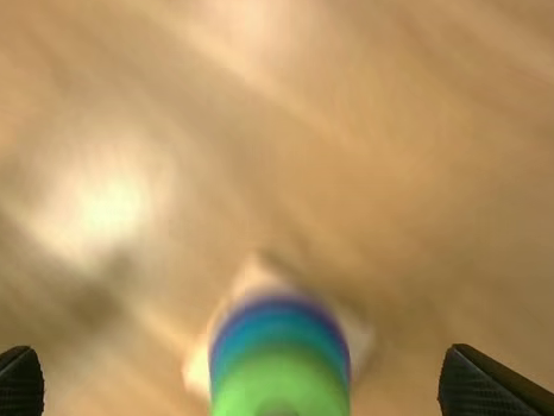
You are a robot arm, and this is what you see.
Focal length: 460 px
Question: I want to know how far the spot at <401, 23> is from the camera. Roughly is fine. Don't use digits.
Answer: Thirty centimetres

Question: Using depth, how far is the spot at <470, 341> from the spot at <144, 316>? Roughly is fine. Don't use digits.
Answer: Twenty centimetres

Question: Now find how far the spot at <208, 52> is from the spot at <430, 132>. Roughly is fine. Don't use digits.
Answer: Fifteen centimetres

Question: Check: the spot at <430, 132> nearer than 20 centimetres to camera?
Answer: No

